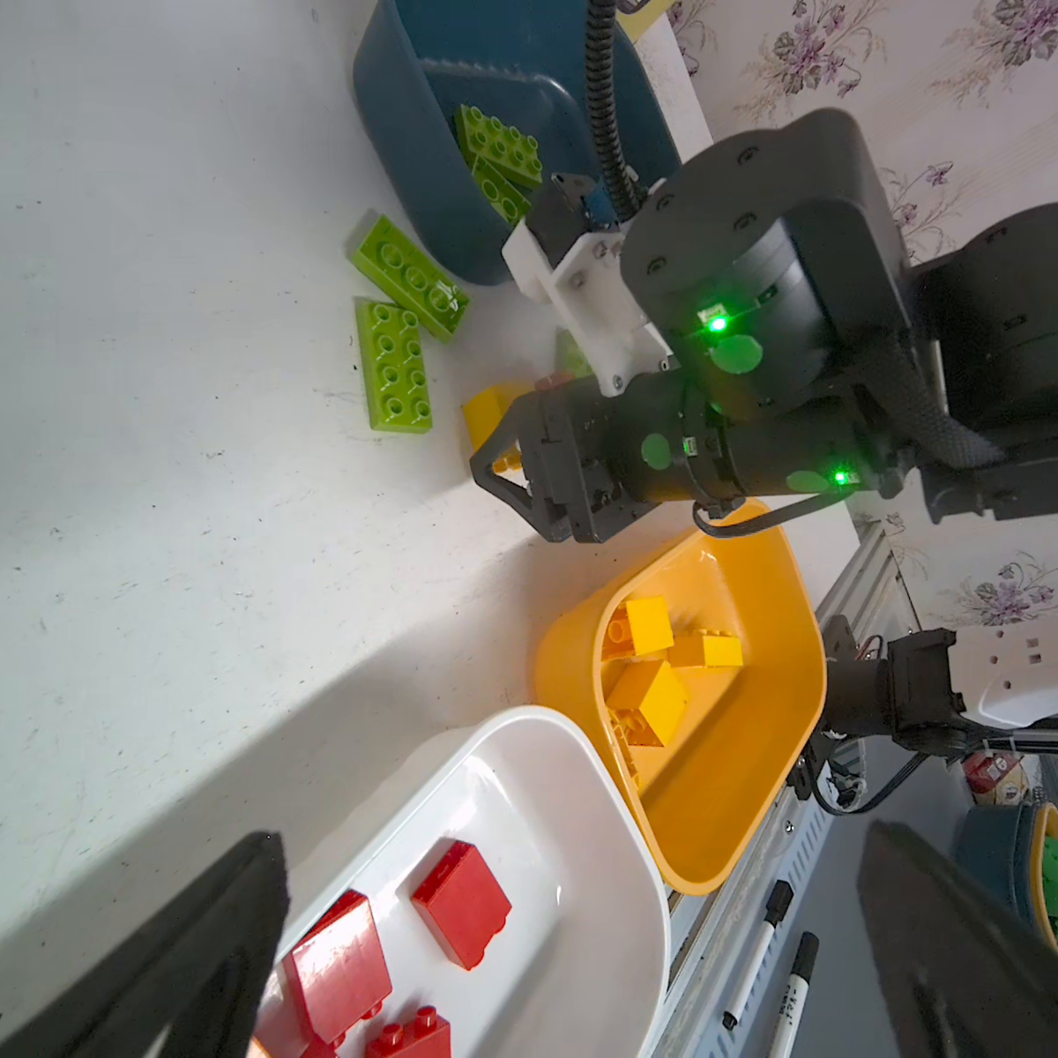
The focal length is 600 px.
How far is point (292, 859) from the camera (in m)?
0.24
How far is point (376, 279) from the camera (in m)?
0.32
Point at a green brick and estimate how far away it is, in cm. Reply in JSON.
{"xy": [393, 262], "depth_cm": 32.8}
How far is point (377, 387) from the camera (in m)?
0.30
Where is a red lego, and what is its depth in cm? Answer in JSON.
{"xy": [458, 897], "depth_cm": 27.2}
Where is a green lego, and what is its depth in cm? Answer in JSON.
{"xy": [494, 141], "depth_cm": 39.7}
